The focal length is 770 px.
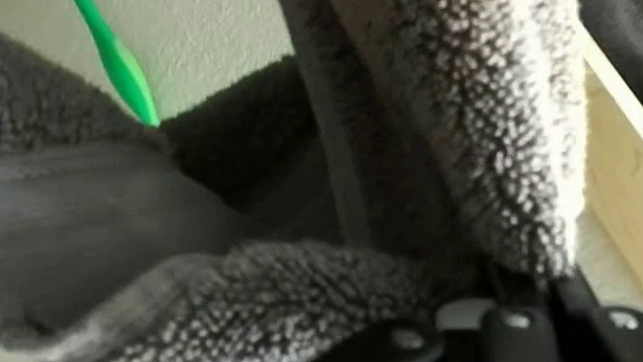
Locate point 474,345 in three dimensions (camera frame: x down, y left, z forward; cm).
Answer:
(2.7, -2.5, 12.4)

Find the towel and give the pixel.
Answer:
(413, 25)

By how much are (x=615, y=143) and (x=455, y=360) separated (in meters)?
0.444

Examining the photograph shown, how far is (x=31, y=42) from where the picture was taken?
97.4 cm

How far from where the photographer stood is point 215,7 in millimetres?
801

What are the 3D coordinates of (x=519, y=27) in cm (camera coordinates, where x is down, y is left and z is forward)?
(-2.6, -3.3, 12.8)

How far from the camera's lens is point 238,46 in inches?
30.48

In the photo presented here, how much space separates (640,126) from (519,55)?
434 millimetres

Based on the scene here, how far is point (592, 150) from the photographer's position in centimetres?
53.6

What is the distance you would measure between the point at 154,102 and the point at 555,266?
29.17 inches

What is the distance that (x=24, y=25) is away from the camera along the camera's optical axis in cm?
98.7

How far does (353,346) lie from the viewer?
0.383 feet

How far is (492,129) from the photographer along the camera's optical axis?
0.430ft

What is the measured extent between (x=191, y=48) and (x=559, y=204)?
71.6cm

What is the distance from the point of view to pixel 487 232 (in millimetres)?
138
